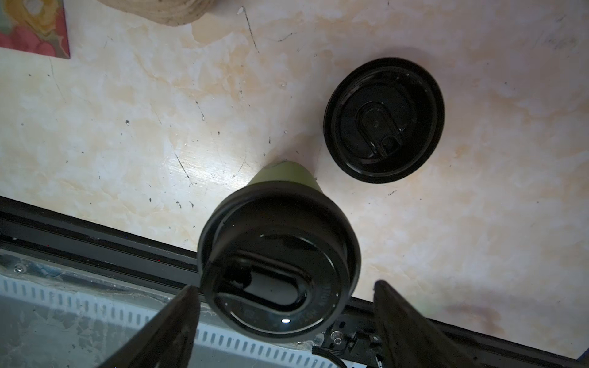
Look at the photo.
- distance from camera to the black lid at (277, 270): 4 in
